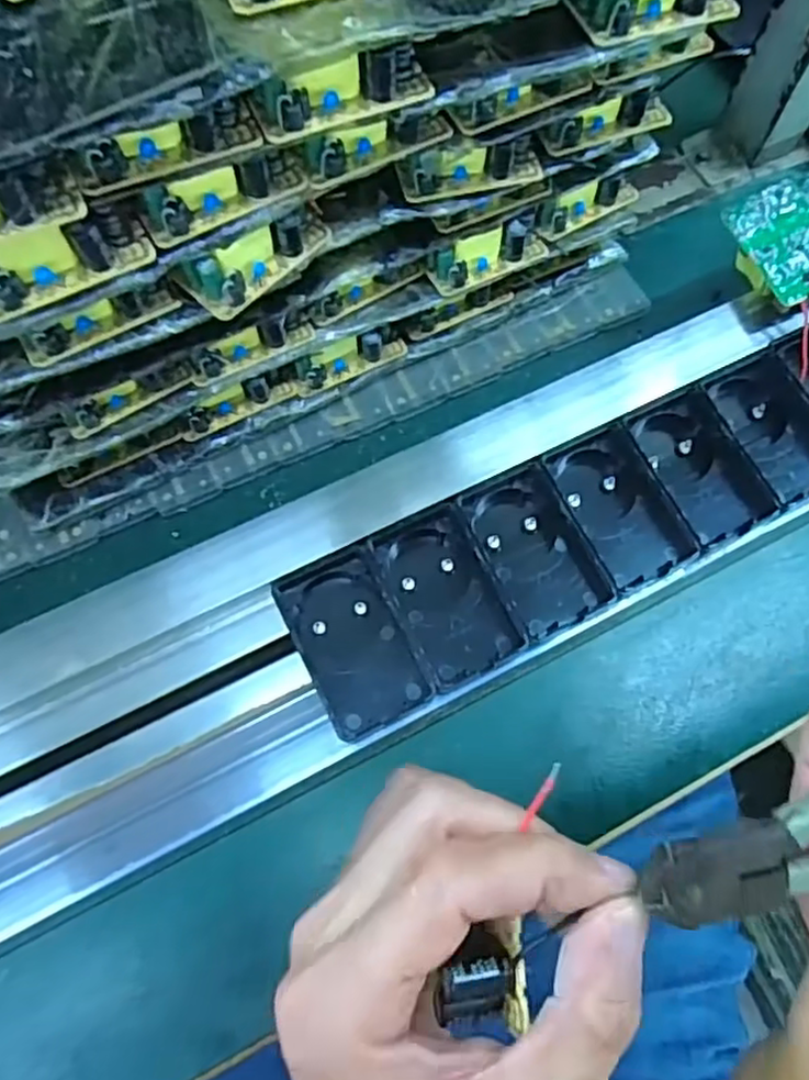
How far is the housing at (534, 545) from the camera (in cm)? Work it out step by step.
Edges: (497, 482), (570, 627)
Physical size ≈ 7.1 cm
Size in pixels = √((570 − 497)² + (627 − 482)²) = 162 px
Focal length ≈ 730 px
Distance from the camera = focal length × physical size / size in pixels = 730 × 7.1 / 162 = 32.0 cm
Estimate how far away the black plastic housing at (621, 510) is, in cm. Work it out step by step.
Edges: (584, 441), (661, 577)
Physical size ≈ 7.1 cm
Size in pixels = √((661 − 584)² + (577 − 441)²) = 156 px
Distance from the camera = focal length × physical size / size in pixels = 730 × 7.1 / 156 = 33.2 cm
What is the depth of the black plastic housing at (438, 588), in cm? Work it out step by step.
Edges: (406, 525), (483, 675)
Physical size ≈ 7.2 cm
Size in pixels = √((483 − 406)² + (675 − 525)²) = 169 px
Distance from the camera = focal length × physical size / size in pixels = 730 × 7.2 / 169 = 31.1 cm
